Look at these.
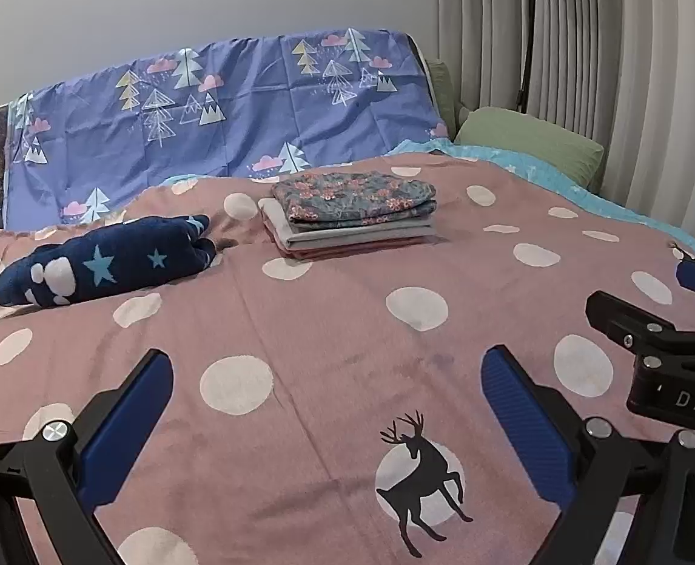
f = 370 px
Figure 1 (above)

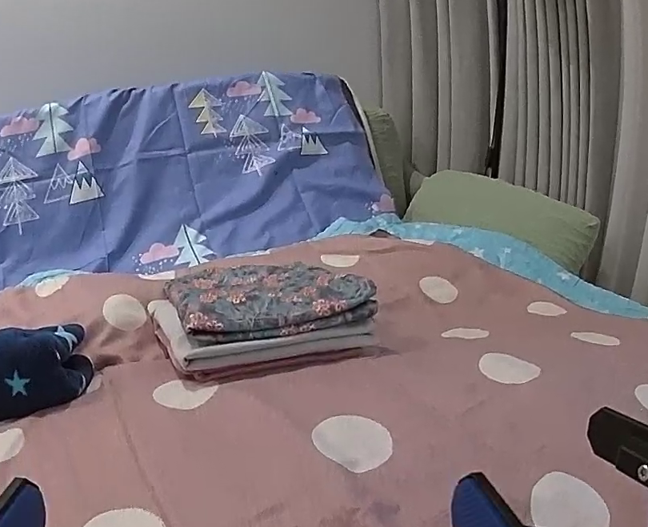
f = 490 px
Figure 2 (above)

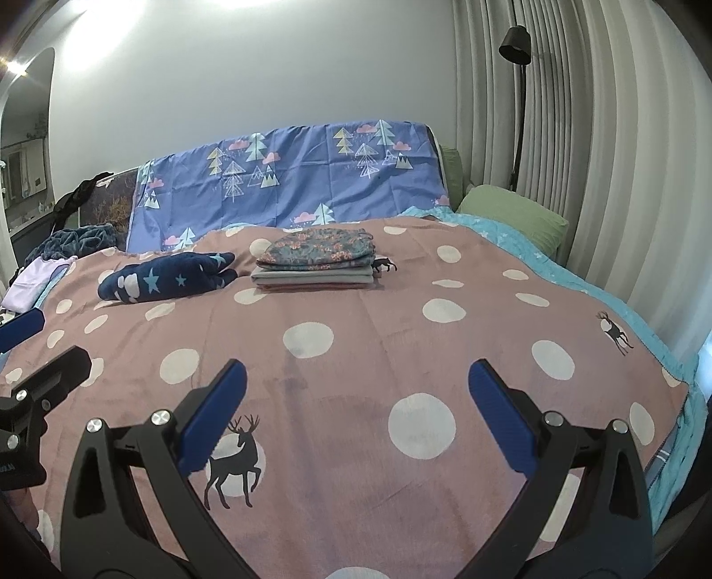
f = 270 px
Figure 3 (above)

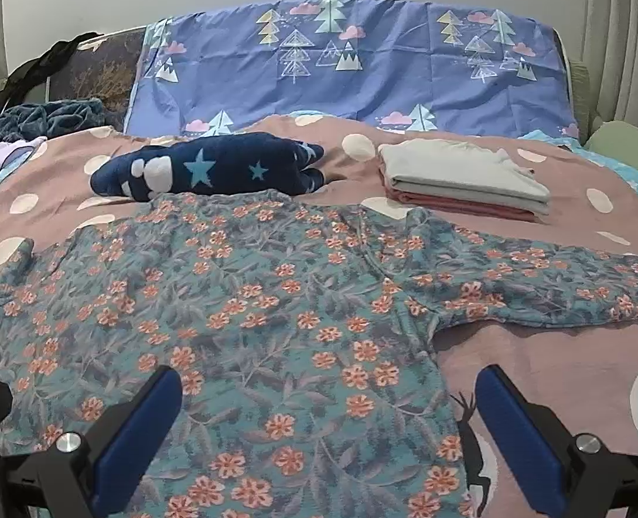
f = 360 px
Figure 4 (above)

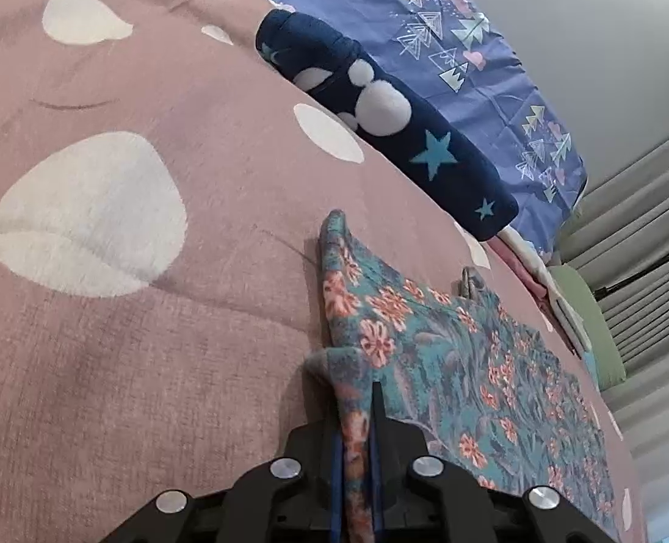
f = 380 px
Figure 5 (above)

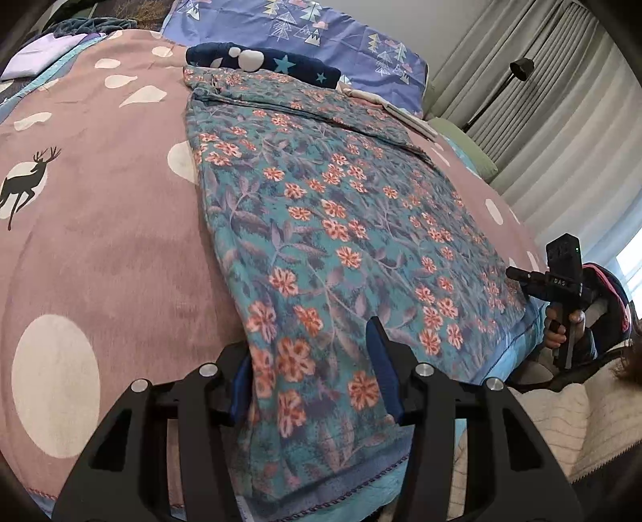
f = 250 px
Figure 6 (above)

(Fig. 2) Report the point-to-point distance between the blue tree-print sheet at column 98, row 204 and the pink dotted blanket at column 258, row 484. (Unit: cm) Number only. 90.3
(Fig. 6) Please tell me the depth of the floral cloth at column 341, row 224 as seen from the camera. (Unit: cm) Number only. 18.5
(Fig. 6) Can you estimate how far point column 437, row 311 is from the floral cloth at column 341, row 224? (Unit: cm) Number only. 10.0
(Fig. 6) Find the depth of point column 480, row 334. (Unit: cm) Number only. 18.1
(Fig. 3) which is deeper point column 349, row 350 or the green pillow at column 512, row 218 green pillow at column 512, row 218
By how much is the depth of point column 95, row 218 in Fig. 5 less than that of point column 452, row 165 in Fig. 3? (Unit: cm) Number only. 114.7
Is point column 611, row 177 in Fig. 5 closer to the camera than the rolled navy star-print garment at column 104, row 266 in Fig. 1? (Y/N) N
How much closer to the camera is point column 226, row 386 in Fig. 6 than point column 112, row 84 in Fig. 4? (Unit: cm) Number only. 96.5
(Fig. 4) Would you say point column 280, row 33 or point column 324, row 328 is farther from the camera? point column 280, row 33
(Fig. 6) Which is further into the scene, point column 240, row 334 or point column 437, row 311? point column 437, row 311
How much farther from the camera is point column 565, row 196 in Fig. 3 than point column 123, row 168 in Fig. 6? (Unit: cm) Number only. 63.3
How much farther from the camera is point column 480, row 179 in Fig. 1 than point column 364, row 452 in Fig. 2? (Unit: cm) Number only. 45.9
